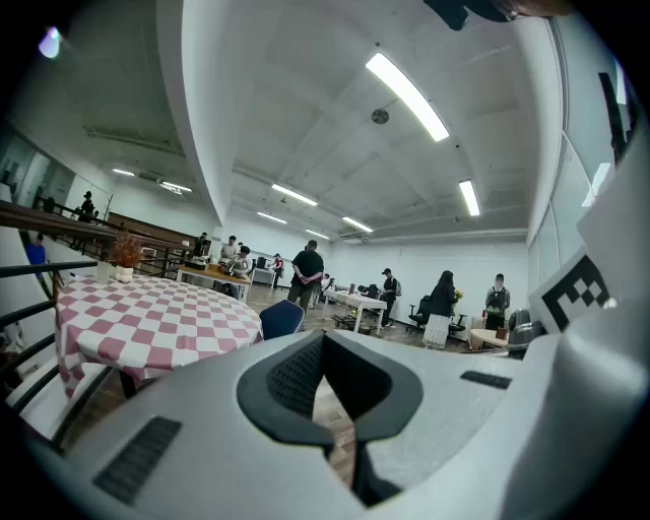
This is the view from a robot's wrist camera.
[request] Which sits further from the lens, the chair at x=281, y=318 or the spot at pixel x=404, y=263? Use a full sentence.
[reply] In terms of distance to the camera, between the spot at pixel x=404, y=263 and the chair at x=281, y=318 the larger belongs to the spot at pixel x=404, y=263.
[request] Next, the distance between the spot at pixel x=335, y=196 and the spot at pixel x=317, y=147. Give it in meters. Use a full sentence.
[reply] A string stretched from the spot at pixel x=335, y=196 to the spot at pixel x=317, y=147 would measure 1.91 m.
